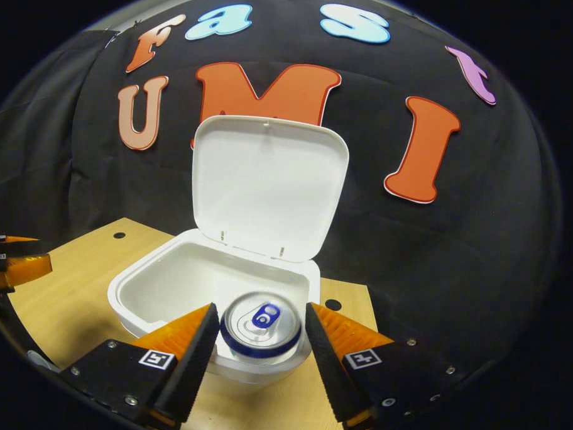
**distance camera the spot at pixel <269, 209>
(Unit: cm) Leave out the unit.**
25.4

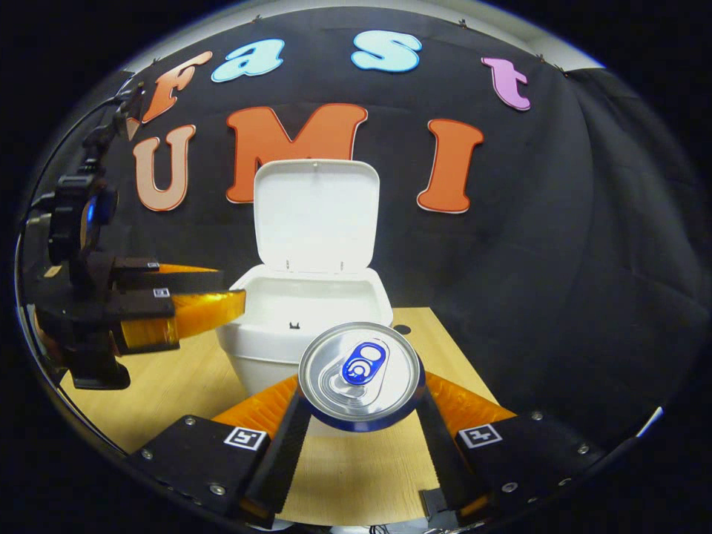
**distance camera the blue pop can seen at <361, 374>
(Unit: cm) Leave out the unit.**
11.1

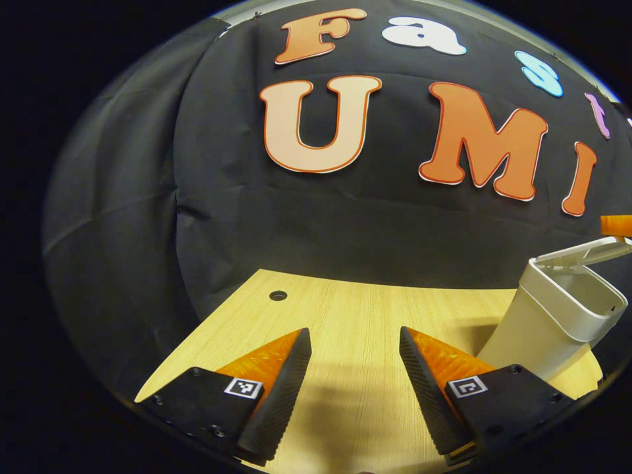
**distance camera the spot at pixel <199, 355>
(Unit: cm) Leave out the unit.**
33.4

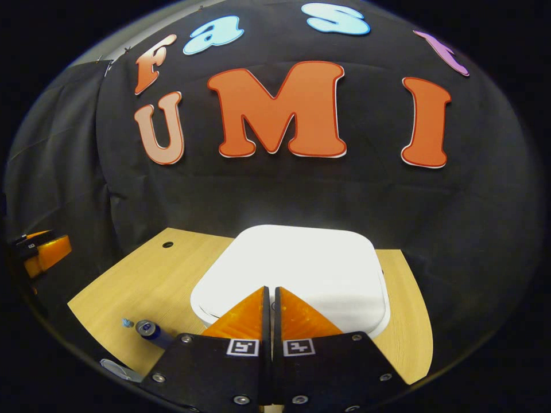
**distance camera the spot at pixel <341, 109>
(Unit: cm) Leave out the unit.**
36.8

